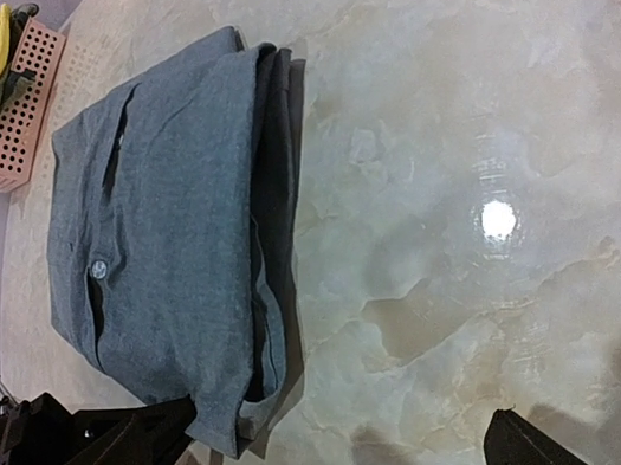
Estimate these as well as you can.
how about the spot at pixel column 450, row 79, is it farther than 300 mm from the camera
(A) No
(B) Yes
(A) No
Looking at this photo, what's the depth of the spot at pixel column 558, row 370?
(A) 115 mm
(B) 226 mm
(A) 115 mm
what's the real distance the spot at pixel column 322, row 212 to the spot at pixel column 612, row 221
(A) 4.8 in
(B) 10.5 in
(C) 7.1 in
(A) 4.8 in
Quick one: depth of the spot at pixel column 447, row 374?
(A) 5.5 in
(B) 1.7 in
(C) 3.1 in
(A) 5.5 in
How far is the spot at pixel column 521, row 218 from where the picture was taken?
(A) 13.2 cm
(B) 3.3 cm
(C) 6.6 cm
(A) 13.2 cm
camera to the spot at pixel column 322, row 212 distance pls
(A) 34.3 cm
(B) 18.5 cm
(B) 18.5 cm
